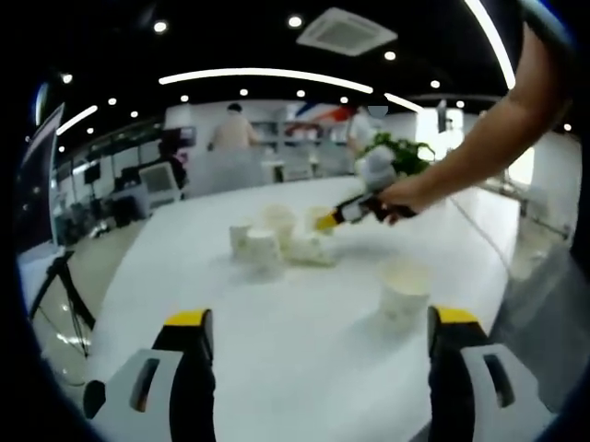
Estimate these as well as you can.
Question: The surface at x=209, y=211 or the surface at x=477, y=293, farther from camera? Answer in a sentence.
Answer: In this photo, of the surface at x=209, y=211 and the surface at x=477, y=293, the more distant one is the surface at x=209, y=211.

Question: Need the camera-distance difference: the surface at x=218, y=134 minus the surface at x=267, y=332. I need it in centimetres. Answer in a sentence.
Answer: The range offset of the surface at x=218, y=134 beyond the surface at x=267, y=332 is 178.7 centimetres.

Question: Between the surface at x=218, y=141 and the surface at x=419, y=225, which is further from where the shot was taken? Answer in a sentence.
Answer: Seen from the camera, of the surface at x=419, y=225 and the surface at x=218, y=141 the further one is the surface at x=218, y=141.

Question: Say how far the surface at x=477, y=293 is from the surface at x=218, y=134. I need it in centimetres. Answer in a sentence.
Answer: From the surface at x=477, y=293 to the surface at x=218, y=134 it is 262.5 centimetres.

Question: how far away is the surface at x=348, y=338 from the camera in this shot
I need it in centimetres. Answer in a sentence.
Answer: In camera coordinates, the surface at x=348, y=338 has a depth of 22.2 centimetres.

